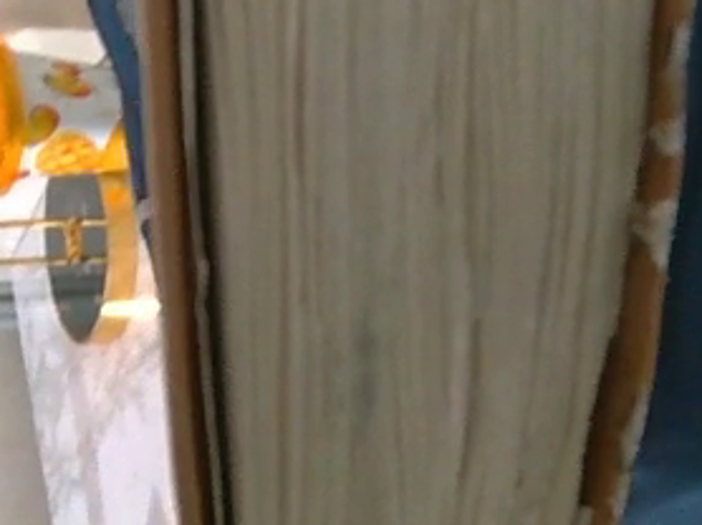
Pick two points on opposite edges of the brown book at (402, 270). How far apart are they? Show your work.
Real size ≈ 2.9 cm
Opposite edges: (160, 270), (665, 270)
Size in pixels = 665 − 160 = 505 px
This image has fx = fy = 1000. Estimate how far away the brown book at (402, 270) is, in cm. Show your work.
Depth = focal length × real size ÷ size in pixels = 1000 × 2.9 ÷ 505 = 5.7 cm
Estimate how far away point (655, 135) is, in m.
0.057
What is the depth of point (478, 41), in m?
0.055
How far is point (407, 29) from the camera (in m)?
0.054
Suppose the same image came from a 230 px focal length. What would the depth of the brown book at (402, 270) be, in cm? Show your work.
Depth = focal length × real size ÷ size in pixels = 230 × 2.9 ÷ 505 = 1.3 cm
